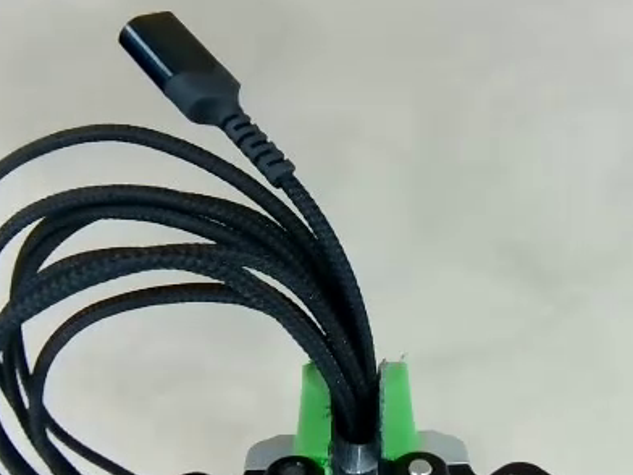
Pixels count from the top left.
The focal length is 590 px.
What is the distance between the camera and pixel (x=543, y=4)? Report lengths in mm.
243
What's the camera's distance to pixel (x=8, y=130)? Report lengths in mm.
321
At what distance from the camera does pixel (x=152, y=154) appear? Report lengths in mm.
306
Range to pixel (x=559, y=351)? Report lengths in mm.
299
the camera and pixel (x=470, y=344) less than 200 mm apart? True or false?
False
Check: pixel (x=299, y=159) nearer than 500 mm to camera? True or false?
True
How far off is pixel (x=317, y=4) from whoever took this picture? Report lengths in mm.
264
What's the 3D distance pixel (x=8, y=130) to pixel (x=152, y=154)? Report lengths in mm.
103
